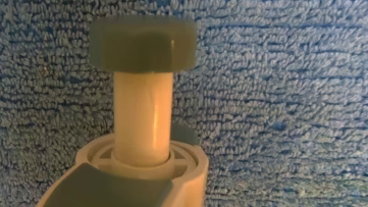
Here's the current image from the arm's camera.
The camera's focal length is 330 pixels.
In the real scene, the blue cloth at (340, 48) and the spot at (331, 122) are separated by 2.1 cm, point to point.
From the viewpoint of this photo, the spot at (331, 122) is 10.1 cm away.
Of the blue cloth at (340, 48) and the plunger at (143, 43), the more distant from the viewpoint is the blue cloth.
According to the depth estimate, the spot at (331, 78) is 9.7 cm from the camera.
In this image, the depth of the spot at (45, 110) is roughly 9.5 cm.
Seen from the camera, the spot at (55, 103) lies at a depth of 9.5 cm.
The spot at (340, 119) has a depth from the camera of 10.1 cm.
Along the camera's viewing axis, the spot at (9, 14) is 8.6 cm out.
